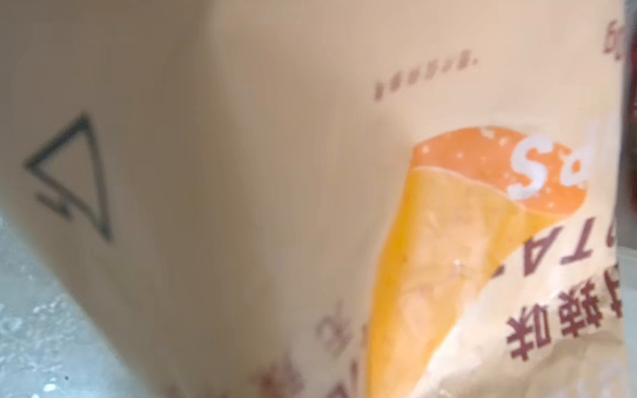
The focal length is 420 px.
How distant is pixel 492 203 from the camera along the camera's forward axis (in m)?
0.096

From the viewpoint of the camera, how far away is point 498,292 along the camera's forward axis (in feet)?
0.330

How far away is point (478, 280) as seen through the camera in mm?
100

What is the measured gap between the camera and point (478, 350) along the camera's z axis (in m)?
0.101

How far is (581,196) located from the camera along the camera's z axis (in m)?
0.099

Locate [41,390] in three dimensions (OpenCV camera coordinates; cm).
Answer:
(-9.4, 6.2, 15.3)

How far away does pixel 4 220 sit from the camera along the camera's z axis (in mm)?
137

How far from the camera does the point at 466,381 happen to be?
0.328ft

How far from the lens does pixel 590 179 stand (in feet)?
0.324

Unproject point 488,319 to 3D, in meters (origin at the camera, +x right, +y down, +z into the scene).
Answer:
(0.042, 0.028, 0.101)

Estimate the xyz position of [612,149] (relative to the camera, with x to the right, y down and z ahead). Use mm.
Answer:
(74, -12, 100)

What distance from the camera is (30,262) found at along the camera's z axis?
143mm
